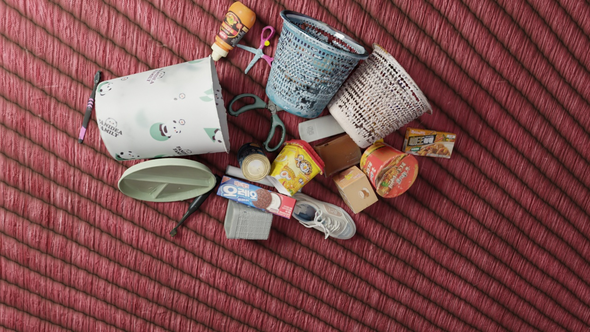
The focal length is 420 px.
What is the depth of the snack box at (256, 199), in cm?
112.3
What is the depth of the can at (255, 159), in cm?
109.9
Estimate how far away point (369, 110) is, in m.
1.17
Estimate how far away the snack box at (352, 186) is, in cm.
119.8
